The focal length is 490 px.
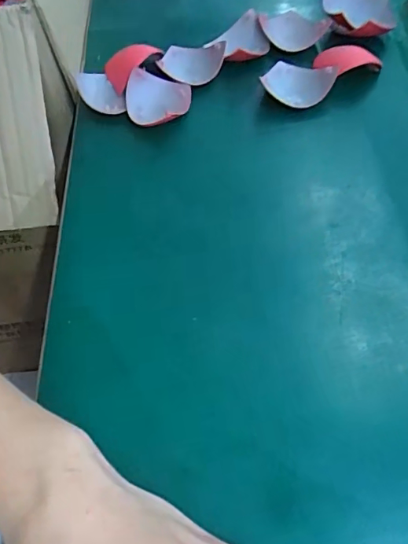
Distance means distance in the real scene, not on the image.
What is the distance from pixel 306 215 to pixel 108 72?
0.761 feet

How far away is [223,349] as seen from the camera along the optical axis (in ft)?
1.015

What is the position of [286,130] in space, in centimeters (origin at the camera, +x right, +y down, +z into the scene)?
(6.9, -11.8, 40.9)

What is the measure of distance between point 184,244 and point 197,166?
7.4cm

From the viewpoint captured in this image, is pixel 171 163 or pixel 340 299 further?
pixel 171 163

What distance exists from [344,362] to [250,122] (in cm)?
22.0

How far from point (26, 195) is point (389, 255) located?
30.1 centimetres

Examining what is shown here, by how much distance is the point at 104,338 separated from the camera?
1.026 ft

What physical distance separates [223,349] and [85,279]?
10.9cm

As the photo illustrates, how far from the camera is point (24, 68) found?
391 mm

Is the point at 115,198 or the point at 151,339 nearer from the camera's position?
the point at 151,339

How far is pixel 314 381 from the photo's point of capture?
0.301 m

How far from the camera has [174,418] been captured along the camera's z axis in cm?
28.4

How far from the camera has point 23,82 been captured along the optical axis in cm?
39.5

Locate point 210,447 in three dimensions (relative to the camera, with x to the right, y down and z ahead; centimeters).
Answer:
(0.3, 10.0, 28.3)

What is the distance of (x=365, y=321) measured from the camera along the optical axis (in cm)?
31.7

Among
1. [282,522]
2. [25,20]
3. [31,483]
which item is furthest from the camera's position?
[25,20]

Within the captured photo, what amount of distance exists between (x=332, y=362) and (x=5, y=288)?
580mm

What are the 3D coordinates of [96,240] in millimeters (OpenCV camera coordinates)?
(-80, -23, 358)

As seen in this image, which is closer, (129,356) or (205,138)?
(129,356)

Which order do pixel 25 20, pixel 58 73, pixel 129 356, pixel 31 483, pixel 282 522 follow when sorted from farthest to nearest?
pixel 58 73
pixel 25 20
pixel 129 356
pixel 282 522
pixel 31 483

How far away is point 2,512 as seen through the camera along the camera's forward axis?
21.9cm

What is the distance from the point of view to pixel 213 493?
270 mm
